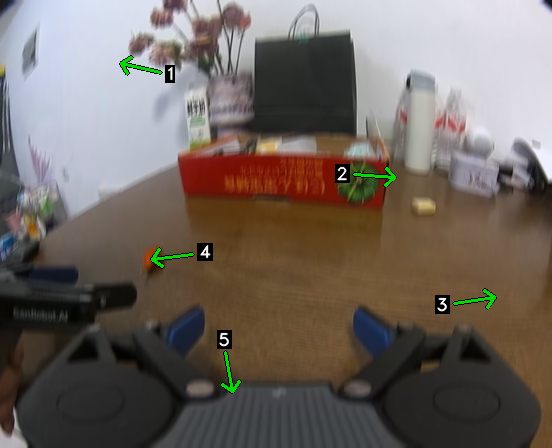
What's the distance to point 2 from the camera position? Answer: 49.1cm
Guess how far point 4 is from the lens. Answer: 24.3cm
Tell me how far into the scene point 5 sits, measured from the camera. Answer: 5.2cm
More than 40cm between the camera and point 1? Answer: yep
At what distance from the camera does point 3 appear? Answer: 17.2cm
